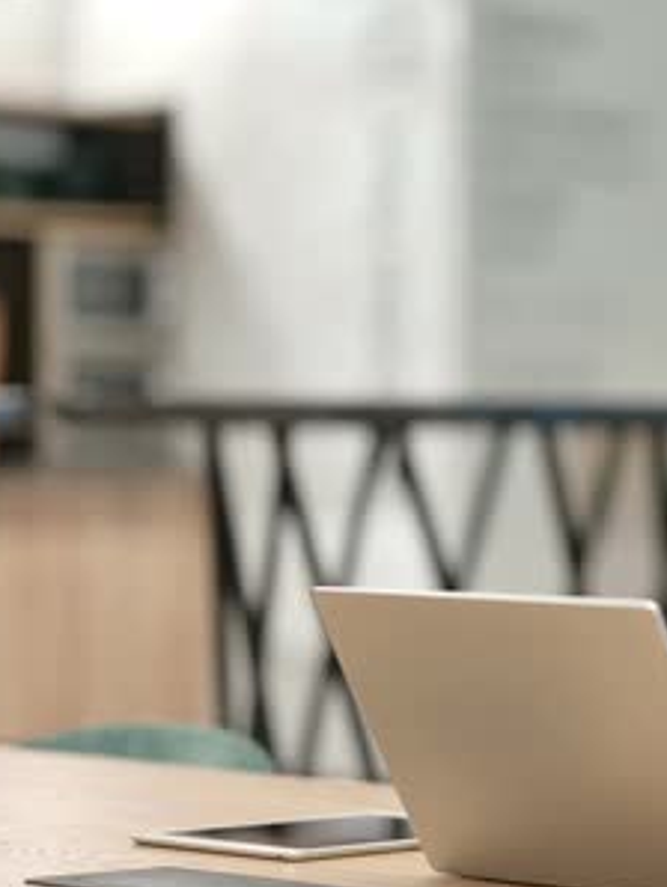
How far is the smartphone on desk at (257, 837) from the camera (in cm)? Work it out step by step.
Edges: (137, 844), (408, 821)
Real size ≈ 19.4 cm
Size in the image = sqrt((408 - 137)^2 + (844 - 821)^2) = 272 px
Focal length ≈ 3150 px
Depth = focal length * real size / size in the image = 3150 * 19.4 / 272 = 224.7 cm
